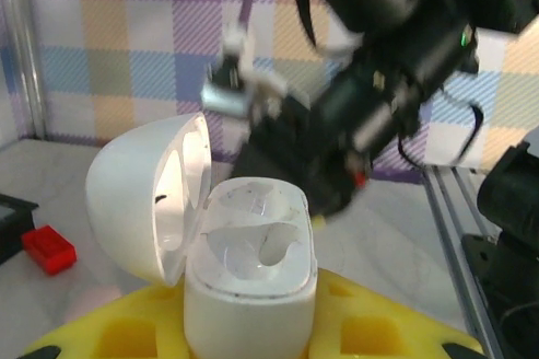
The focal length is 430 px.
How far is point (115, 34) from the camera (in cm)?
77.0
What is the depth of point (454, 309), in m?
0.41
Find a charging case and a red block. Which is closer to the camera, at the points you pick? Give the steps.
Charging case: at (237, 238), depth ~ 6.6 cm
Red block: at (50, 251), depth ~ 45.3 cm
Depths: 6.6 < 45.3
Answer: charging case
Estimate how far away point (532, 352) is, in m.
0.36
